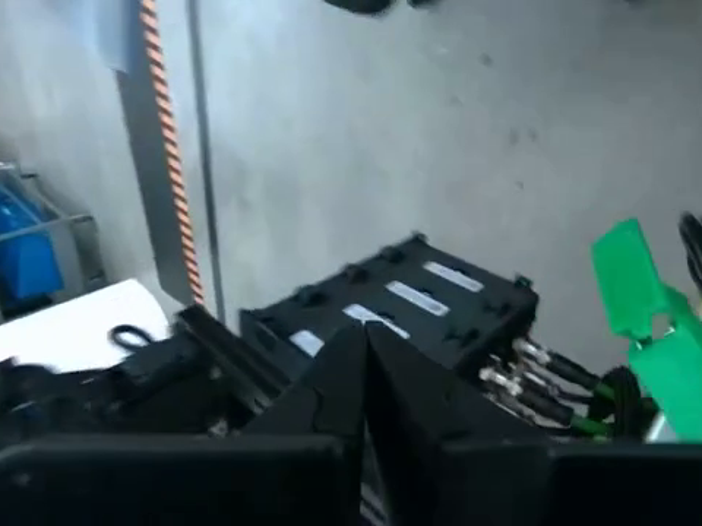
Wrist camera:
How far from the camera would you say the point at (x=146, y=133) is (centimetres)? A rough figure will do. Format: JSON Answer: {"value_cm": 148}
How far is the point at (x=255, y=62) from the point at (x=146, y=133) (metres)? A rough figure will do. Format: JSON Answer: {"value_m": 0.62}
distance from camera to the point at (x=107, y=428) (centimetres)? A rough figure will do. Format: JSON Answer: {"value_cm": 23}
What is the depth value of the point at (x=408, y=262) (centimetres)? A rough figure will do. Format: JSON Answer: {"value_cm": 32}
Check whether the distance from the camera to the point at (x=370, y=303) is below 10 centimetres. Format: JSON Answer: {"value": false}
